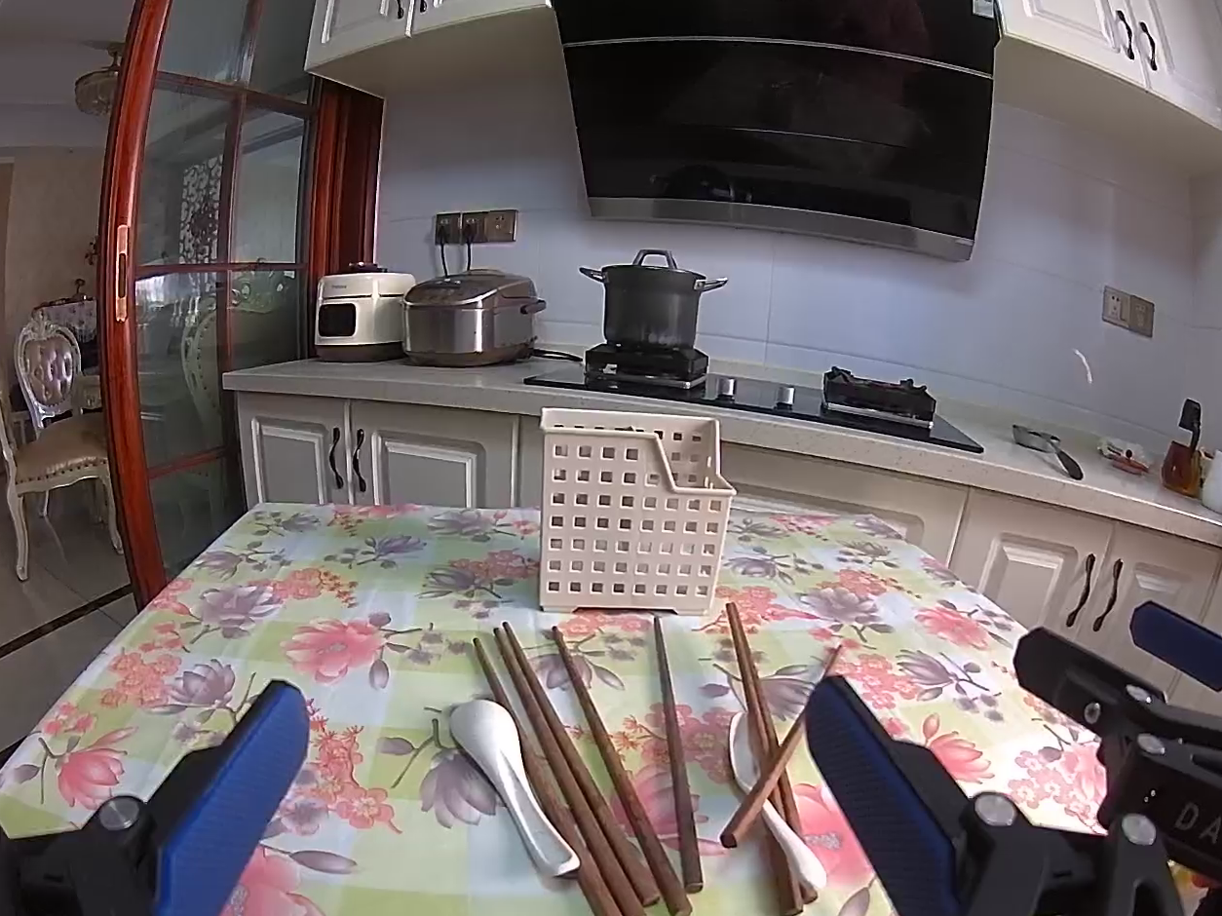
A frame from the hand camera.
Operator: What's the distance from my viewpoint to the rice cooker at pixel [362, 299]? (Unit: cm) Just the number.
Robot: 132.0
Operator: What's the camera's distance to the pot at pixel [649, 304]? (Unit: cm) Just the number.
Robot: 107.5
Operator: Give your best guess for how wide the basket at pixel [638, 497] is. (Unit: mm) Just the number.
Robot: 142
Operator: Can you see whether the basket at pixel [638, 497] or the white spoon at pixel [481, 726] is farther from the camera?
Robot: basket
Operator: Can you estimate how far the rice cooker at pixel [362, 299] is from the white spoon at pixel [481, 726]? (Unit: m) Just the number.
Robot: 1.261
